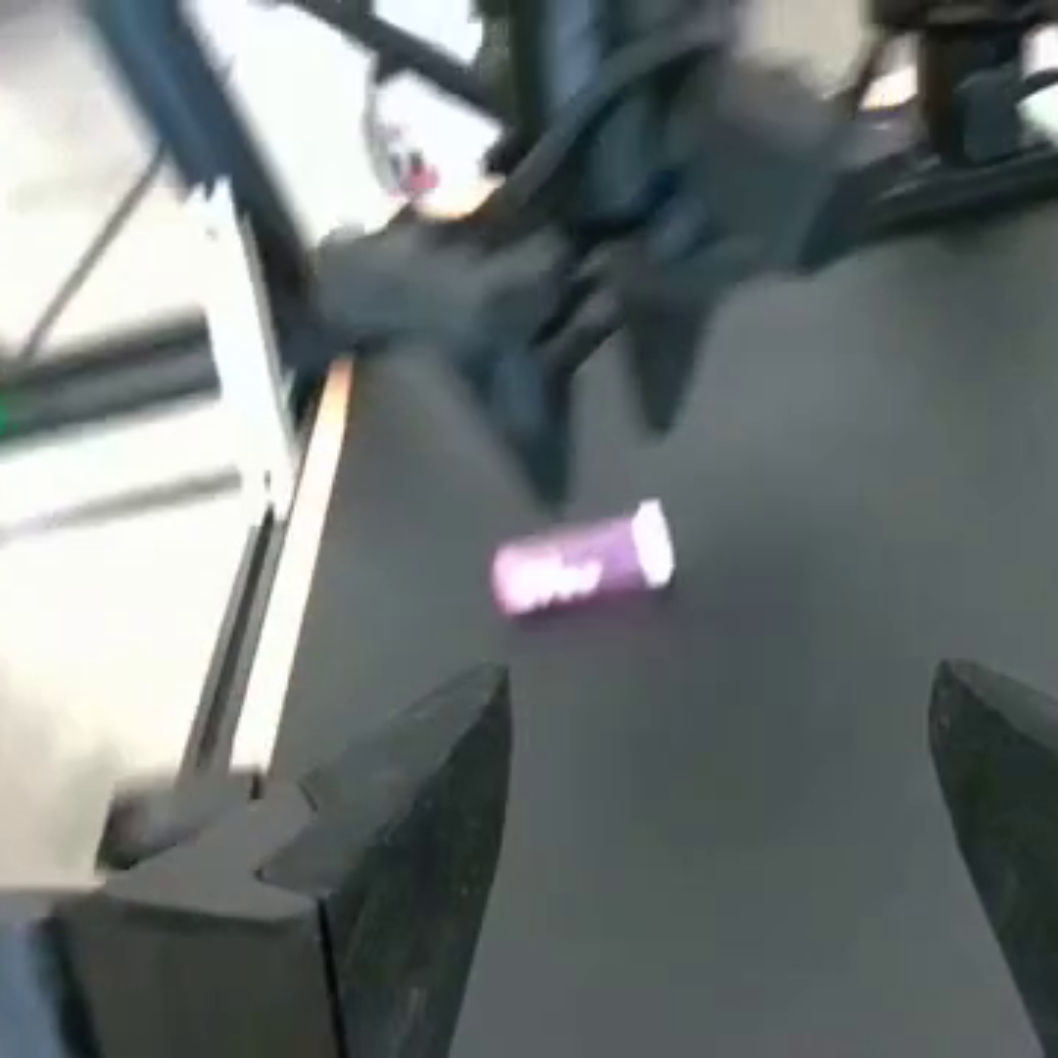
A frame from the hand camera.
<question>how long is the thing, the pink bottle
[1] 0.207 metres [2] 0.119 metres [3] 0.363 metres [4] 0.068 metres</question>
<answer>4</answer>
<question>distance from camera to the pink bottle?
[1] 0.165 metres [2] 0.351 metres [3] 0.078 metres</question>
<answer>2</answer>
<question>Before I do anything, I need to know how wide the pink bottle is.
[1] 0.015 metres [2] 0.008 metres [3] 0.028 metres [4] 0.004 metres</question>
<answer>3</answer>
